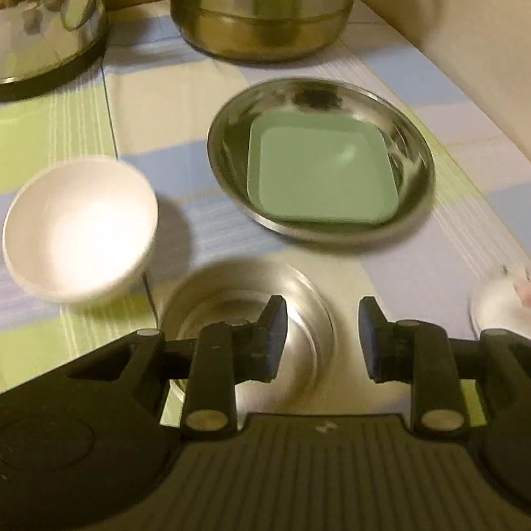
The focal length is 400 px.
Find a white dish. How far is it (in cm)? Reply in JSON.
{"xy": [79, 229], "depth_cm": 28.0}
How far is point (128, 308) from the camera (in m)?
0.276
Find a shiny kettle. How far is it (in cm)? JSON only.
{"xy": [28, 18], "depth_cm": 32.3}
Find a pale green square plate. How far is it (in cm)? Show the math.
Position in the image: (313, 166)
Opposite edges: (248, 163), (392, 171)
Apparent span = sqrt((392 - 248)**2 + (171 - 163)**2) = 144 px
Real span ~ 14.0 cm
Distance from the camera = focal length * real span / apparent span = 400 * 14.0 / 144 = 38.9 cm
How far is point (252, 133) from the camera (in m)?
0.394
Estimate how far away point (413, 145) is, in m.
0.396
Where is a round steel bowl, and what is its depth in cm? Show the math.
Position in the image: (409, 151)
Opposite edges: (208, 139), (433, 182)
Apparent span = sqrt((433 - 208)**2 + (182 - 139)**2) = 229 px
Real span ~ 21.0 cm
Distance from the camera = focal length * real span / apparent span = 400 * 21.0 / 229 = 36.7 cm
